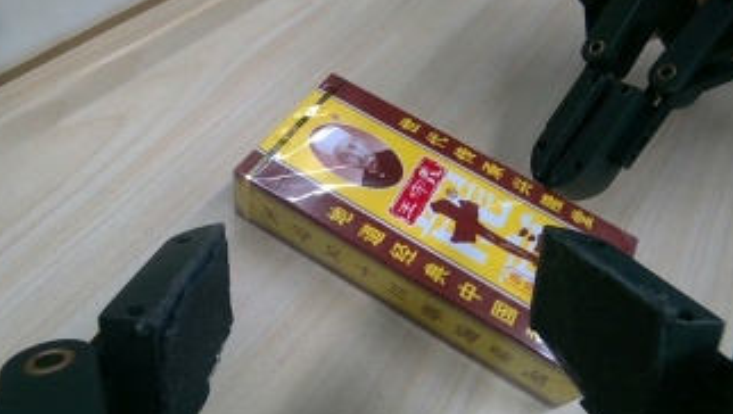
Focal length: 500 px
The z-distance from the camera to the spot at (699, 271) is 197 mm.
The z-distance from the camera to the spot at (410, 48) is 239 mm.
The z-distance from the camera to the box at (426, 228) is 151 mm.
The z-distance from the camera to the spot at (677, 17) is 178 mm.
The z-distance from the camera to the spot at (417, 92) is 223 mm.
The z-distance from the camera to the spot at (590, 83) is 173 mm.
